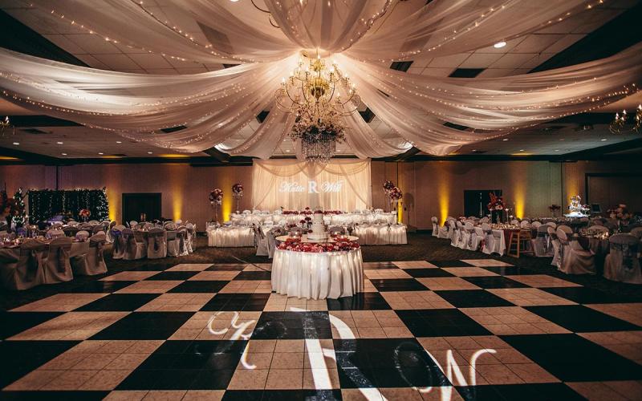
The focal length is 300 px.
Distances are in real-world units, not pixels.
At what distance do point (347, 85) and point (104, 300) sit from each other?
15.5 ft

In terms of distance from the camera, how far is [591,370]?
2559 millimetres

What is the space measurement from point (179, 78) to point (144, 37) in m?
0.63

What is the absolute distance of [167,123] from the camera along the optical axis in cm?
368

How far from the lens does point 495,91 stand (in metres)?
3.11

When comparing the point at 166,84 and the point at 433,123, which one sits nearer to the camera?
the point at 166,84

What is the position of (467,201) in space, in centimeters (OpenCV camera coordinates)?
(698, 6, 1414)

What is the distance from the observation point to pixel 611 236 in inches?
220

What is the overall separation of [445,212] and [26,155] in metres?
17.9

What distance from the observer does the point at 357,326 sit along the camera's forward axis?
346cm

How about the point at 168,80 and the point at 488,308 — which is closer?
the point at 168,80

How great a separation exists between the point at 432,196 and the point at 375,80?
11532 mm

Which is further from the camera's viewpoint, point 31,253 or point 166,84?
point 31,253

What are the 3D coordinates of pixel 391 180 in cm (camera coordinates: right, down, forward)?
(332, -93, 1405)

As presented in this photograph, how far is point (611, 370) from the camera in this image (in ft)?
8.33

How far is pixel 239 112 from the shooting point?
13.4 ft

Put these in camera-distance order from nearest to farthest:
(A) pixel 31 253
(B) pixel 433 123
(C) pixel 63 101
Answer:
1. (C) pixel 63 101
2. (B) pixel 433 123
3. (A) pixel 31 253

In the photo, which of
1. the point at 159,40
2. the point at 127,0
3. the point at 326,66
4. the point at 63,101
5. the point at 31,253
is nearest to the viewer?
the point at 127,0

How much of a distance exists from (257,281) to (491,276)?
4500 mm

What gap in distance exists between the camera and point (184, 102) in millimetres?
3219

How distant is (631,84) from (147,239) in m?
9.48

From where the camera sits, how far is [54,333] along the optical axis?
3355 millimetres

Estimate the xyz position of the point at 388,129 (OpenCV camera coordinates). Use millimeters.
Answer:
(2068, -2166, 9047)
